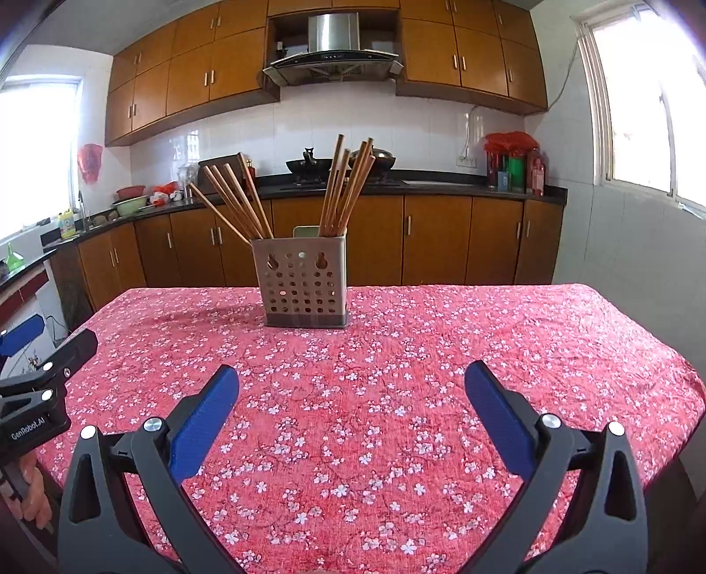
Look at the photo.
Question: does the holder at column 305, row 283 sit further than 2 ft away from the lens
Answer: No.

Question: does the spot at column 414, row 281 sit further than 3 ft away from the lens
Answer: Yes.

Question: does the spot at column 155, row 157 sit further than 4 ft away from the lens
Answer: Yes.

